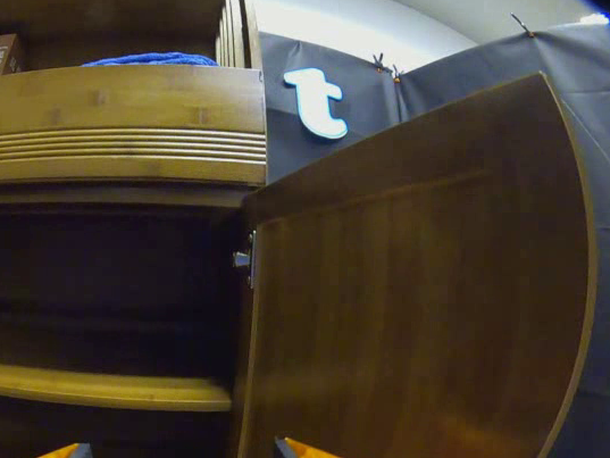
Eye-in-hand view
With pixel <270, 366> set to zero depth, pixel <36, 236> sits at 279 mm.
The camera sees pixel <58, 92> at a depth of 279 mm.
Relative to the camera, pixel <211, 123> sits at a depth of 330 mm.
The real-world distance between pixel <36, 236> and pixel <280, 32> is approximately 1082 mm.
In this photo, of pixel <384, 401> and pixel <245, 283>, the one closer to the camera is pixel <384, 401>.
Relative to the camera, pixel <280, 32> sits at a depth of 1120 mm.
